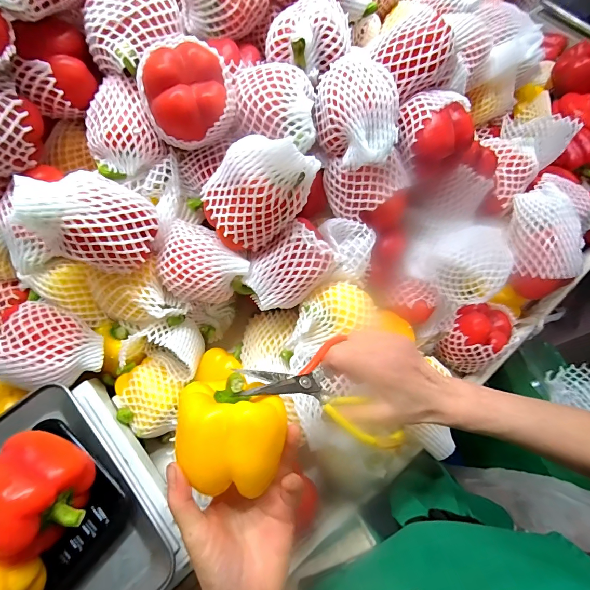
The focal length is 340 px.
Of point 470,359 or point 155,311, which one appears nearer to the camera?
point 155,311

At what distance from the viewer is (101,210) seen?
32.9cm

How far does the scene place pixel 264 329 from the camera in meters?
0.444

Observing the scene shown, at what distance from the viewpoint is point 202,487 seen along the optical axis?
251 millimetres

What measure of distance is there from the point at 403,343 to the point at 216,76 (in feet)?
1.070

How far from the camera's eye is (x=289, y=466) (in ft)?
0.943

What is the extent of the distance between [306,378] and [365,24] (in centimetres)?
52.3

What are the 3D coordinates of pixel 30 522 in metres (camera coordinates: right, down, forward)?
(-0.208, 0.178, 0.265)

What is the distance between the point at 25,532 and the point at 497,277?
1.688 ft

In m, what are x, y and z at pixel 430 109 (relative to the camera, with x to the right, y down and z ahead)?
(0.152, -0.209, 0.380)

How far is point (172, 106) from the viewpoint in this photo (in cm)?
32.5

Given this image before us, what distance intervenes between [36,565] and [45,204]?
0.310 meters

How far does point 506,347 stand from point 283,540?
1.153ft

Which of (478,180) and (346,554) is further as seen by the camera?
(478,180)

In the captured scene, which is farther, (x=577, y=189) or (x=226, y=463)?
(x=577, y=189)

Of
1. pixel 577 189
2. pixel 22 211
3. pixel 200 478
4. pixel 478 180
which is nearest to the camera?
pixel 200 478

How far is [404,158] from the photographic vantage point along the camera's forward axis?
410 millimetres

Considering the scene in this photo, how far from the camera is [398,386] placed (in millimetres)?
303

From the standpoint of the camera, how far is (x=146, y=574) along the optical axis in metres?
0.315

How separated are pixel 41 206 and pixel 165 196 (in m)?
0.130

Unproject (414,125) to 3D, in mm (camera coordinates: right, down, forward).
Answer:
(137, -194, 387)

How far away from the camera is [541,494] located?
2.020 feet

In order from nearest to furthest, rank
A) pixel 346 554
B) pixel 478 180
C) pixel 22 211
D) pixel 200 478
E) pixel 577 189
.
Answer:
pixel 200 478 → pixel 22 211 → pixel 346 554 → pixel 478 180 → pixel 577 189
